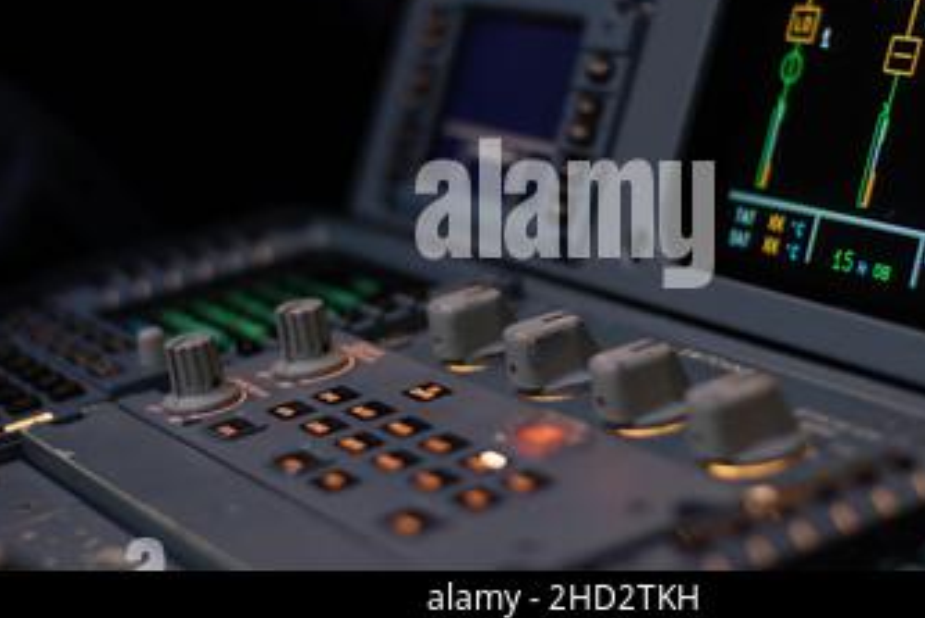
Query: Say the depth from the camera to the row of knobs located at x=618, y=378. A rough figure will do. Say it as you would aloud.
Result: sixty-seven centimetres
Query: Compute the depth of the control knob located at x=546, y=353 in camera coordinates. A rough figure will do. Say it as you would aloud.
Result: seventy centimetres
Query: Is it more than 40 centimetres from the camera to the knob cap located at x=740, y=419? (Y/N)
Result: Y
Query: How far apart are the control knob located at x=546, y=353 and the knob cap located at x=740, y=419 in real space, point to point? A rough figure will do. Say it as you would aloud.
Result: nine centimetres
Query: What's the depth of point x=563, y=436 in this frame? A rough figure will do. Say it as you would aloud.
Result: sixty-seven centimetres
